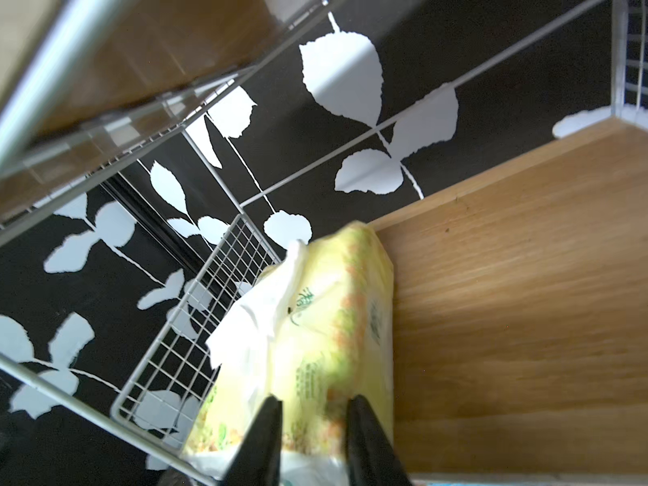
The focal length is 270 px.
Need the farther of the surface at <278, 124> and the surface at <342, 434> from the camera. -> the surface at <278, 124>
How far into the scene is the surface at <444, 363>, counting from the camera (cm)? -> around 13.2cm
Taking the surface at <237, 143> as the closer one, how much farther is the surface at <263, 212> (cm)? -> around 7.3cm
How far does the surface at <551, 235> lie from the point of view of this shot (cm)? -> around 14.9cm
